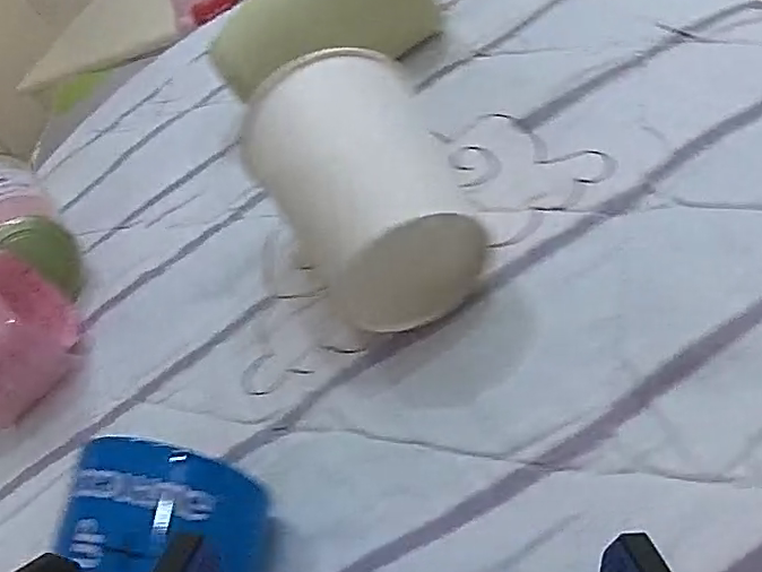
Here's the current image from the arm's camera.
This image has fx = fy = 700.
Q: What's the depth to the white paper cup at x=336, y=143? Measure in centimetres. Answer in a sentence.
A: The white paper cup at x=336, y=143 appears at a camera distance of 21.8 centimetres.
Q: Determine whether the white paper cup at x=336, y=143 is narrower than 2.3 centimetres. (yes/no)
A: no
